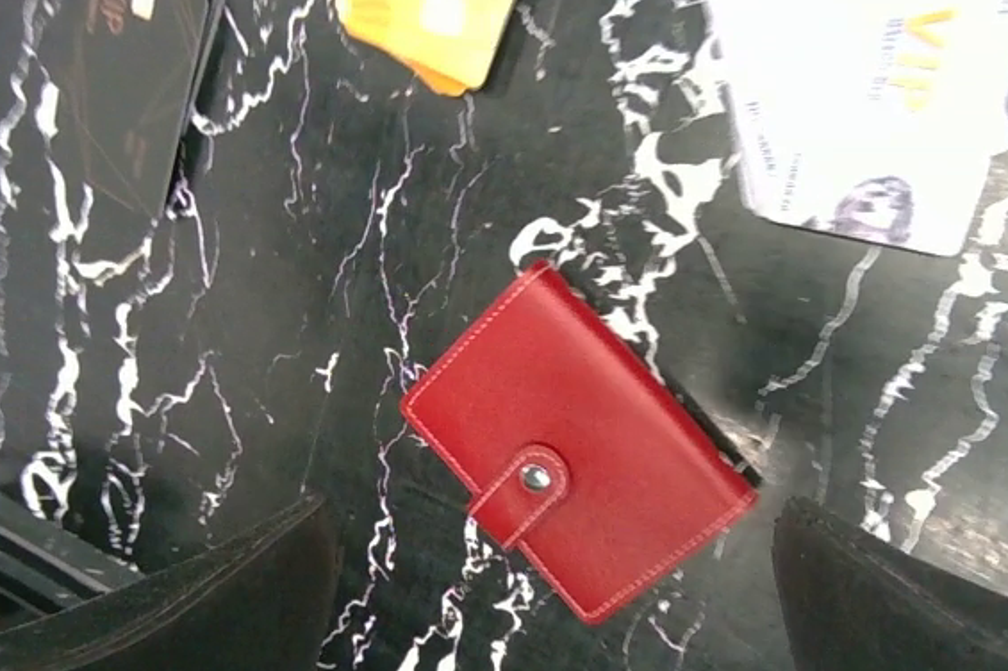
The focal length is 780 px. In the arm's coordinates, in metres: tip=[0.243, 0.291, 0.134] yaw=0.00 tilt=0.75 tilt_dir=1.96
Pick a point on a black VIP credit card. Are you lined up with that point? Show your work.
Black VIP credit card: at (134, 36)
Going straight down, the gripper lands at: (662, 411)
Gap right in the picture ≈ -0.205 m
Gap up in the picture ≈ 0.132 m
Picture right, in the arm's axes = (cos(yaw), sin(yaw)) = (cos(0.00), sin(0.00)) = (1.000, 0.000)
Picture up, in the arm's axes = (-sin(yaw), cos(yaw)) = (0.000, 1.000)
Move = gap right × picture right + gap up × picture up = -0.205 × (1.000, 0.000) + 0.132 × (0.000, 1.000) = (-0.205, 0.132) m
Target = tip + move = (0.243, 0.291) + (-0.205, 0.132) = (0.038, 0.423) m
Length of the move = √((-0.205)² + 0.132²) = 0.244 m
Lined up (within 0.02 m)? 0.244 ≥ 0.02, so no
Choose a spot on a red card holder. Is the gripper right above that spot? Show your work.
Red card holder: at (607, 488)
Going straight down, the gripper lands at: (662, 411)
Gap right in the picture ≈ -0.017 m
Gap up in the picture ≈ -0.027 m
Picture right, in the arm's axes = (cos(yaw), sin(yaw)) = (cos(0.00), sin(0.00)) = (1.000, 0.000)
Picture up, in the arm's axes = (-sin(yaw), cos(yaw)) = (0.000, 1.000)
Move = gap right × picture right + gap up × picture up = -0.017 × (1.000, 0.000) + (-0.027) × (0.000, 1.000) = (-0.017, -0.027) m
Target = tip + move = (0.243, 0.291) + (-0.017, -0.027) = (0.226, 0.264) m
Length of the move = √((-0.017)² + (-0.027)²) = 0.032 m
Lined up (within 0.02 m)? 0.032 ≥ 0.02, so no
